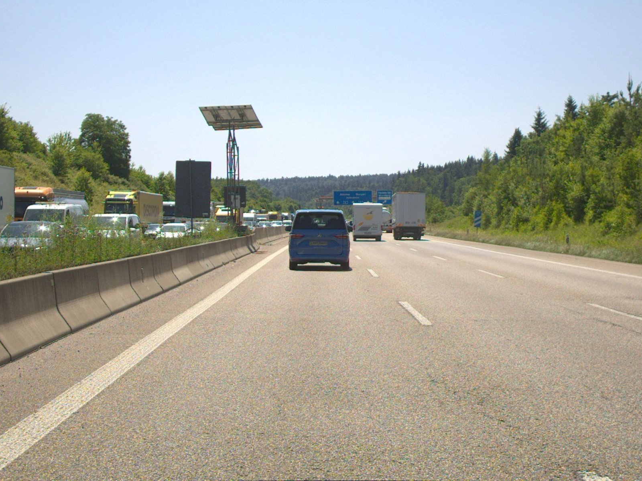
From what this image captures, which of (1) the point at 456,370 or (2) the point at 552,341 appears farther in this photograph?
(2) the point at 552,341

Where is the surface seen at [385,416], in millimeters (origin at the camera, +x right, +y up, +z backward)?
(493, -1329, -10434)

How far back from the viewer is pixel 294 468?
8.20m

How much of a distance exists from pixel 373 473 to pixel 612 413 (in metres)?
3.30

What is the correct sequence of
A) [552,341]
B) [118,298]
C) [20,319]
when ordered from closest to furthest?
[20,319], [552,341], [118,298]

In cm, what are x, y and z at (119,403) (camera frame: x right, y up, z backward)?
(-163, -131, -1110)

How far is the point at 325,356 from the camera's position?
588 inches

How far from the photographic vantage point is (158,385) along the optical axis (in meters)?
12.4

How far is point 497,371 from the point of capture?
1365 centimetres

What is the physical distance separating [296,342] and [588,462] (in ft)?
26.6

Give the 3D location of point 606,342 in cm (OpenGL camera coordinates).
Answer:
(352, -125, -1696)

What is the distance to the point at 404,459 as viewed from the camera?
8650 millimetres

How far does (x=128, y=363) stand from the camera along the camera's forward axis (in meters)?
14.2

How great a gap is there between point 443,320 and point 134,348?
600 cm

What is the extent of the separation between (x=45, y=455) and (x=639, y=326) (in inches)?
485

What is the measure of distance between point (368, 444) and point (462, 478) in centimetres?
130

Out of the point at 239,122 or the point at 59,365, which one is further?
the point at 239,122

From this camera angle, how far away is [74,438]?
9328 millimetres

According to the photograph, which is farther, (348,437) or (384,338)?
(384,338)

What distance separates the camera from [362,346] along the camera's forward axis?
16.2m

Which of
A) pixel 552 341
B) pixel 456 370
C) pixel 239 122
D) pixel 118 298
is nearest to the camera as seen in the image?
pixel 456 370

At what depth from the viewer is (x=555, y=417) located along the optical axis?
10.5 m

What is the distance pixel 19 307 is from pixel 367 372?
4123 mm
